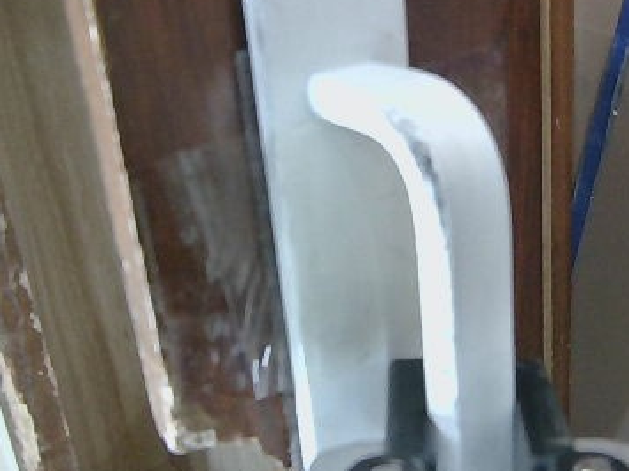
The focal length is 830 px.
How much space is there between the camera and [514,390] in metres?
0.140

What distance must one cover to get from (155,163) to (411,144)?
0.039 meters

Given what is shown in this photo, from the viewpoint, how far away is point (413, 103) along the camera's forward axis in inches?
4.75

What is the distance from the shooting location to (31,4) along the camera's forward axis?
18.1 cm

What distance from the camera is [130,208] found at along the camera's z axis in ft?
0.422

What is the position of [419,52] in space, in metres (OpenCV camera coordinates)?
(0.020, -0.035, 0.157)

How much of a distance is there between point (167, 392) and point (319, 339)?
2.7 cm

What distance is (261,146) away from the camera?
13.6cm

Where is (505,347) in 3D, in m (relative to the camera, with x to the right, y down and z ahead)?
(0.030, 0.018, 0.130)

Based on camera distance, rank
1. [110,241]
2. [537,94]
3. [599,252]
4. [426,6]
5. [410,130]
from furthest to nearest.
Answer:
[599,252] → [537,94] → [110,241] → [426,6] → [410,130]

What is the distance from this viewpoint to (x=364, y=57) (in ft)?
0.448

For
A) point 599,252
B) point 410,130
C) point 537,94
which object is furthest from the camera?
point 599,252

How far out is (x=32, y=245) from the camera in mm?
201

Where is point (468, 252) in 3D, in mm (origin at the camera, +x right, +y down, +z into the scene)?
(23, 3, 122)

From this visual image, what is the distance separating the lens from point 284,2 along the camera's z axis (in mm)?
128

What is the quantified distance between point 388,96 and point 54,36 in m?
0.095

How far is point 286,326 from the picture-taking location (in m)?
0.147

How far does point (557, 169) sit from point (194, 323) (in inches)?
7.85

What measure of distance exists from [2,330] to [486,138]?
0.134 meters

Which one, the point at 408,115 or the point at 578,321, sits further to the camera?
the point at 578,321

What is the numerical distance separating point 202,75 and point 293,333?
48 mm

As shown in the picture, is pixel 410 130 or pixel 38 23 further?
pixel 38 23

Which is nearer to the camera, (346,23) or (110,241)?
(346,23)
